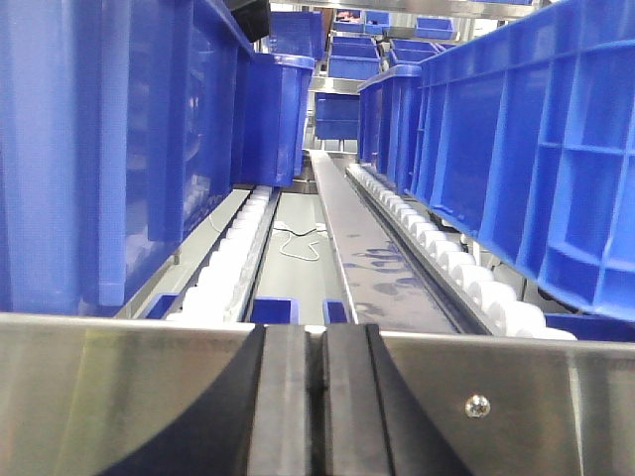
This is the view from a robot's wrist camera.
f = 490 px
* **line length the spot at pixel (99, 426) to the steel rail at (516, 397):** 159 mm
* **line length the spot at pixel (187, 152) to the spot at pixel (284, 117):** 359 mm
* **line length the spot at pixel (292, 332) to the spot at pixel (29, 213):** 140 mm
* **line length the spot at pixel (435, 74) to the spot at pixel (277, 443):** 498 mm
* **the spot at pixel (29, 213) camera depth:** 194 mm
